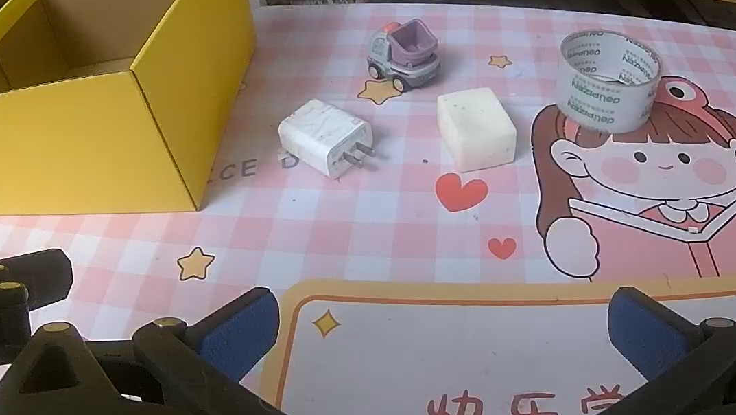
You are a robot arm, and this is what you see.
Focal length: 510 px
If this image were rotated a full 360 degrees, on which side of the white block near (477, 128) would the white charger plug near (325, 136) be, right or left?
Left
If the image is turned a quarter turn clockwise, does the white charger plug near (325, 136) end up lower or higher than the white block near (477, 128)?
Higher
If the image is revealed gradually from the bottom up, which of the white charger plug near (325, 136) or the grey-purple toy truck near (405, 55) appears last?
The grey-purple toy truck
